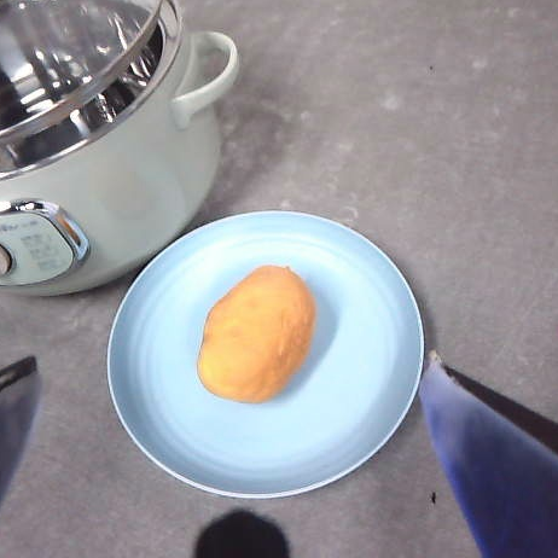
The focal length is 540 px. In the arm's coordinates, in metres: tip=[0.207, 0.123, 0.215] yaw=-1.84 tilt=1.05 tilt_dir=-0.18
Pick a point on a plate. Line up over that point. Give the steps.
Plate: pixel (284, 446)
Where the gripper would land: (284, 552)
Error right in the picture ~ 0.002 m
Error up in the picture ~ 0.056 m
Picture right, in the arm's axes = (cos(yaw), sin(yaw)) = (cos(-1.84), sin(-1.84)) = (-0.266, -0.964)
Picture up, in the arm's axes = (-sin(yaw), cos(yaw)) = (0.964, -0.266)
Move = error right * picture right + error up * picture up = 0.002 * (-0.266, -0.964) + 0.056 * (0.964, -0.266) = (0.053, -0.017) m
Target = tip + move = (0.207, 0.123) + (0.053, -0.017) = (0.260, 0.106) m
Length of the move = sqrt(0.053**2 + (-0.017)**2) = 0.056 m
Lined up already (within 0.02 m)? 0.056 >= 0.02, so no
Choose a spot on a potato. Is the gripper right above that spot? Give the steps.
Potato: pixel (260, 327)
Where the gripper would land: (284, 552)
Error right in the picture ~ -0.005 m
Error up in the picture ~ 0.103 m
Picture right, in the arm's axes = (cos(yaw), sin(yaw)) = (cos(-1.84), sin(-1.84)) = (-0.266, -0.964)
Picture up, in the arm's axes = (-sin(yaw), cos(yaw)) = (0.964, -0.266)
Move = error right * picture right + error up * picture up = -0.005 * (-0.266, -0.964) + 0.103 * (0.964, -0.266) = (0.101, -0.023) m
Target = tip + move = (0.207, 0.123) + (0.101, -0.023) = (0.308, 0.100) m
Length of the move = sqrt(0.101**2 + (-0.023)**2) = 0.104 m
Lined up (within 0.02 m)? 0.104 >= 0.02, so no
